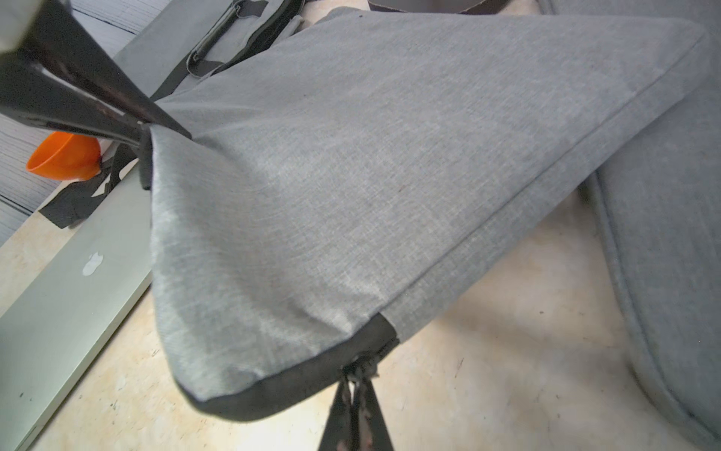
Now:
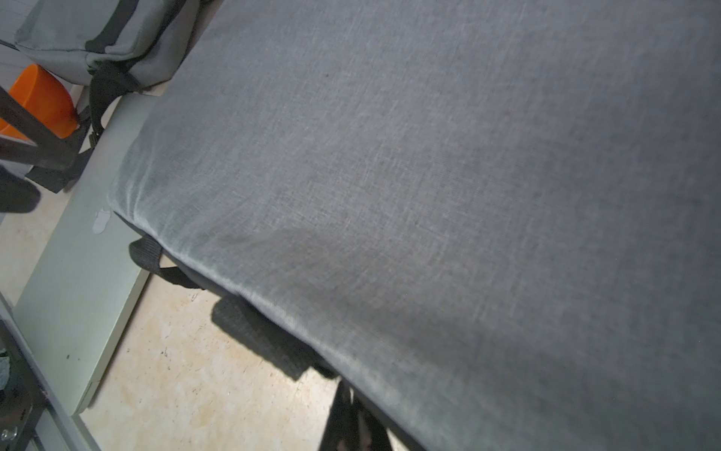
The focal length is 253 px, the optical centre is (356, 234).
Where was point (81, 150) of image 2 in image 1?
[95, 194]
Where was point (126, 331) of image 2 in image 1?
[85, 376]
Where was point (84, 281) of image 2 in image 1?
[60, 318]
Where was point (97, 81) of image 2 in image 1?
[124, 144]
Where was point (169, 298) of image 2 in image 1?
[133, 349]
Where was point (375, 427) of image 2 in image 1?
on the gripper
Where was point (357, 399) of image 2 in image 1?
on the gripper
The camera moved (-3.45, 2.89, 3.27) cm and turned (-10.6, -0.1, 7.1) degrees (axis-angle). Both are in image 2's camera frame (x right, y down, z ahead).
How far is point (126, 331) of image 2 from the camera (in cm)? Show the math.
Match in image 1: (85, 376)
Lens distortion: small, but non-square pixels can throw off triangulation
Depth by eye: about 23.8 cm
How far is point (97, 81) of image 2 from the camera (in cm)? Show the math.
Match in image 1: (124, 144)
Lens distortion: small, but non-square pixels can throw off triangulation
Depth by eye: about 30.1 cm
